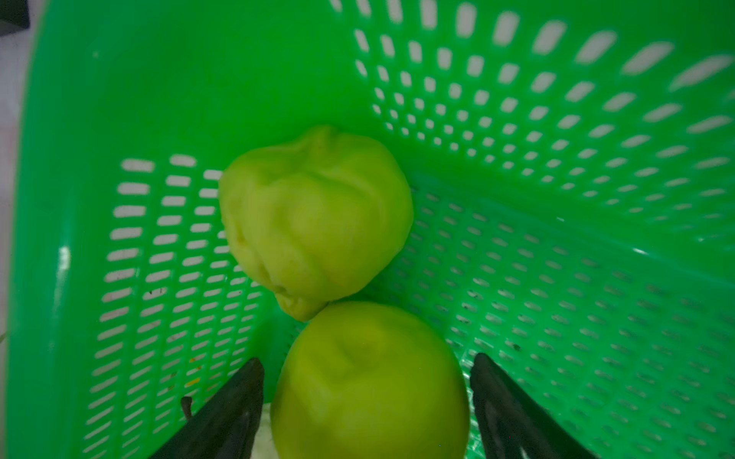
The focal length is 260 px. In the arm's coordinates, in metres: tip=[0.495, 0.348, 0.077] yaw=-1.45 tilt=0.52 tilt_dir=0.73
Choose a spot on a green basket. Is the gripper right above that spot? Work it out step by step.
Green basket: at (552, 115)
Where the gripper would land: (365, 371)
Error right in the image ≈ 0.052 m
Error up in the image ≈ 0.078 m
Image right, in the arm's axes = (cos(yaw), sin(yaw)) = (cos(-1.45), sin(-1.45)) = (0.121, -0.993)
Image up, in the arm's axes = (-sin(yaw), cos(yaw)) = (0.993, 0.121)
Move = error right × image right + error up × image up = 0.052 × (0.121, -0.993) + 0.078 × (0.993, 0.121) = (0.084, -0.042) m
Goal = tip + move = (0.495, 0.348) + (0.084, -0.042) = (0.579, 0.306) m
Distance to move = √(0.084² + (-0.042)²) = 0.094 m
Lined up (within 0.02 m)? 0.094 ≥ 0.02, so no
